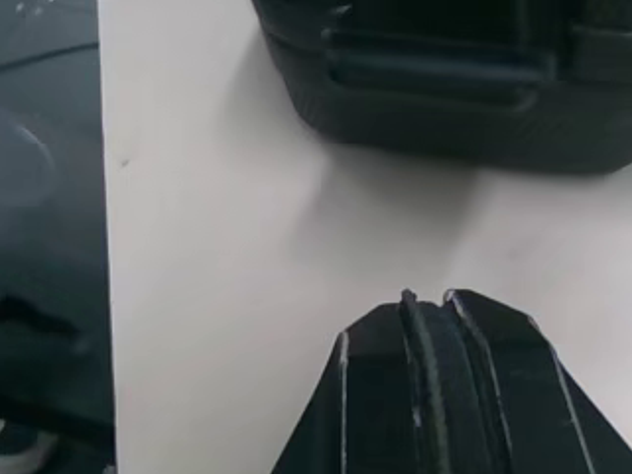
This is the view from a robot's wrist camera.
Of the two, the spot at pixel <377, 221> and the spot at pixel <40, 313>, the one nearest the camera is the spot at pixel <377, 221>.
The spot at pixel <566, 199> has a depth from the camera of 0.126 m.
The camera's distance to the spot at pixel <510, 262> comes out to 0.123 m.
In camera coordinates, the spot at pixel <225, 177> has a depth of 0.148 m.
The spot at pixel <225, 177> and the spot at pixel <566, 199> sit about 0.063 m from each other.
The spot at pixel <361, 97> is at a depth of 0.124 m.
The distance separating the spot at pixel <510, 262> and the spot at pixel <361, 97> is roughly 0.036 m.
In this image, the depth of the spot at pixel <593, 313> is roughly 0.115 m.
